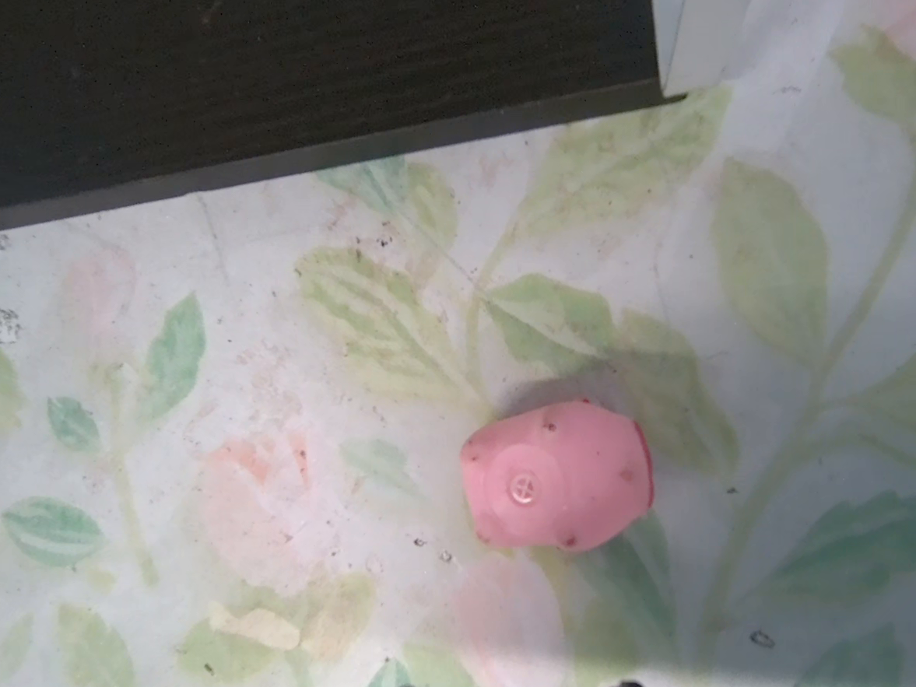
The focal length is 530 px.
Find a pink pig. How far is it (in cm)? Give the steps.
Position in the image: (557, 478)
Edges: (467, 503), (649, 457)
Span in the image = sqrt((649 - 467)^2 + (503 - 457)^2) = 188 px
True span: about 4.2 cm
Distance = focal length * true span / span in the image = 530 * 4.2 / 188 = 11.8 cm
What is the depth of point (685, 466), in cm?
13.6
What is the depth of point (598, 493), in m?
0.110
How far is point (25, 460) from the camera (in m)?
0.166
